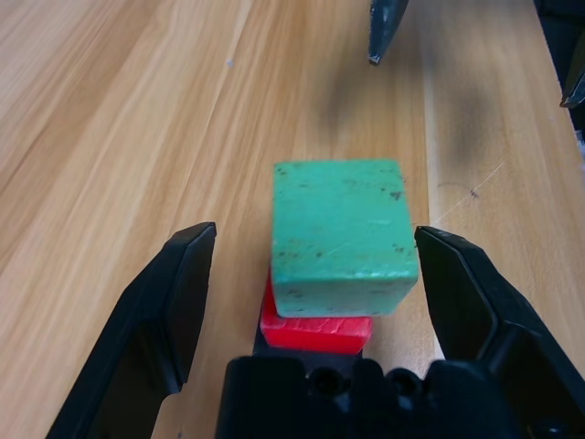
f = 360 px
Between point [524, 126] and point [520, 327], the object deeper in the scene is point [524, 126].
Of point [137, 393] and point [164, 206], the camera is closer to point [137, 393].
The distance between the lens and point [207, 155] is 217 mm.
Straight-line distance, point [17, 225] to point [520, 327]: 233 mm.
The depth of point [99, 144] is 225 mm.
